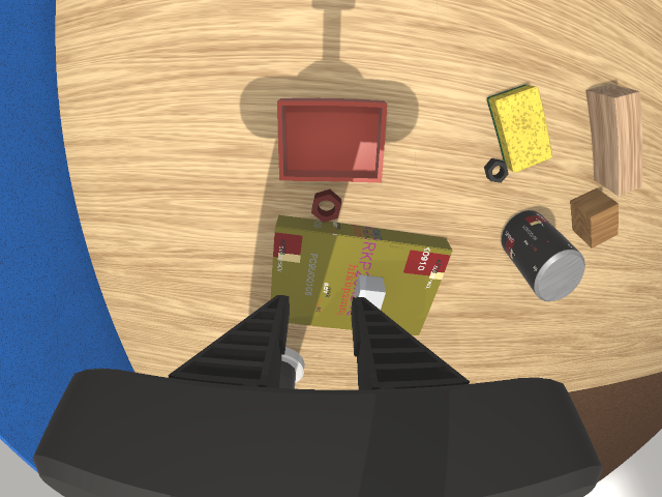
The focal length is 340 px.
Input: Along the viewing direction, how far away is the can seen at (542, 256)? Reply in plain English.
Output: The distance from the camera to the can seen at (542, 256) is 13.2 inches.
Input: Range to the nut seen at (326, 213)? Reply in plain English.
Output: Relative to the camera, the nut seen at (326, 213) sits at a depth of 16.0 inches.
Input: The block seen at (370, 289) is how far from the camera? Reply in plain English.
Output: Seen from the camera, the block seen at (370, 289) lies at a depth of 15.9 inches.
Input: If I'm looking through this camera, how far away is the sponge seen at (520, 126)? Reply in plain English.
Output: The camera's distance to the sponge seen at (520, 126) comes out to 12.9 inches.
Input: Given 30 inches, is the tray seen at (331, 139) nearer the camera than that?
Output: yes
